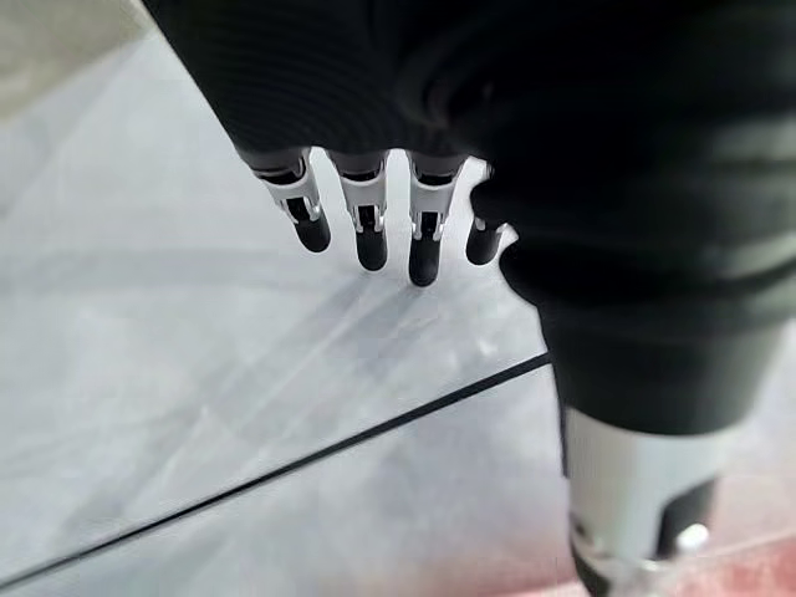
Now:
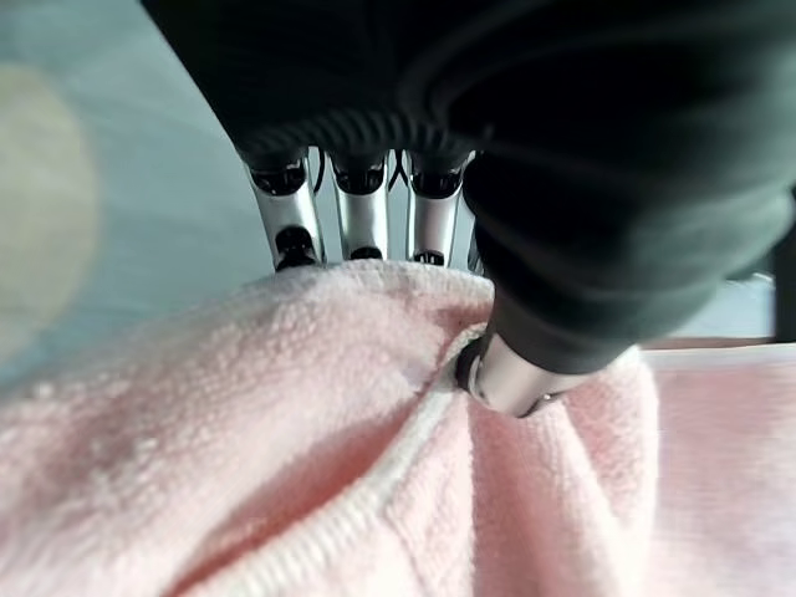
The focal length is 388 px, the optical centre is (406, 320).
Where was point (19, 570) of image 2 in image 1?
out of view
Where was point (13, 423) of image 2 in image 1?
out of view
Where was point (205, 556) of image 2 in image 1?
out of view
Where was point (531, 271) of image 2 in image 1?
on the gripper
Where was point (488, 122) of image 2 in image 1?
on the gripper
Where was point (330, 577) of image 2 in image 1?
out of view
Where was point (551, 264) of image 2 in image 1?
on the gripper
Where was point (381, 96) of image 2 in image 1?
on the gripper
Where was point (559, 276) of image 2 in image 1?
on the gripper
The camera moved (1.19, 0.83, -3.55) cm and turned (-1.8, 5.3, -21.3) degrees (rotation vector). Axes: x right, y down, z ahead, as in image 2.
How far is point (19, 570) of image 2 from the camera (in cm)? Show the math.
In image 1: out of view, so can't triangulate
Estimated depth ≈ 9.6 cm
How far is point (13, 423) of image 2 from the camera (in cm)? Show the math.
In image 1: out of view, so can't triangulate
Estimated depth ≈ 11.0 cm
